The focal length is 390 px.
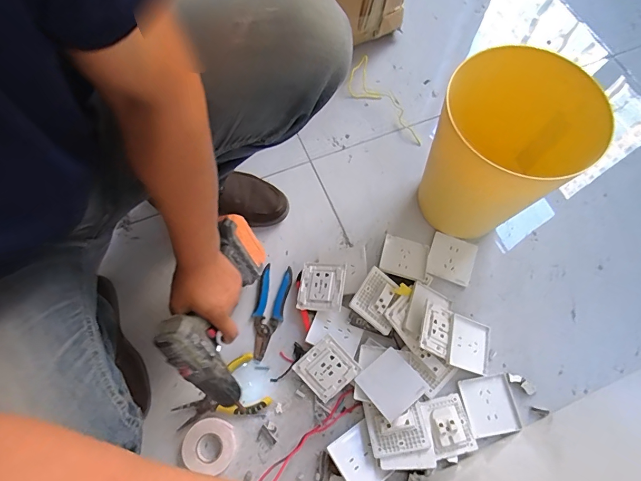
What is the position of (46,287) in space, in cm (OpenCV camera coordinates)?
(-27.7, 4.8, 39.2)

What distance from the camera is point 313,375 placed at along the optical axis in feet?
2.11

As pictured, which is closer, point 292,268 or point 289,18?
point 289,18

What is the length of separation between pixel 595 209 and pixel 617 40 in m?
0.59

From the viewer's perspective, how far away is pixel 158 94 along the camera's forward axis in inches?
12.50

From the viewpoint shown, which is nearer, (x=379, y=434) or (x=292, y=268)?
(x=379, y=434)

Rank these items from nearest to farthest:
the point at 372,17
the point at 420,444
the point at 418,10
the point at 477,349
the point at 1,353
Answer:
the point at 1,353 → the point at 420,444 → the point at 477,349 → the point at 372,17 → the point at 418,10

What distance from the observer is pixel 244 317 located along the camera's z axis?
686 millimetres

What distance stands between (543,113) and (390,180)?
299 mm

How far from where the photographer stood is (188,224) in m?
0.43

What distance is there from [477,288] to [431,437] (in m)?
0.28

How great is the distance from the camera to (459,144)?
0.53 meters

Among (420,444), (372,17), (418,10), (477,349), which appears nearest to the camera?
(420,444)

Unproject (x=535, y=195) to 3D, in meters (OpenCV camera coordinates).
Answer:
(0.291, -0.061, 0.525)

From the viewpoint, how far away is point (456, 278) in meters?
0.72

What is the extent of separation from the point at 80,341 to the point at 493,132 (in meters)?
0.66

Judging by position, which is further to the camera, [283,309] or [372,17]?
[372,17]

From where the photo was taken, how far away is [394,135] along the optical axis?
0.85 metres

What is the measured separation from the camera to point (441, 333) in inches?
25.50

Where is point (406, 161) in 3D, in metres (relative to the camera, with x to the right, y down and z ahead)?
(0.183, -0.167, 0.825)

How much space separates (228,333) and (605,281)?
2.296 ft

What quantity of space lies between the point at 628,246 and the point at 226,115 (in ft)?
2.59

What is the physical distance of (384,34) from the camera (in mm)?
906
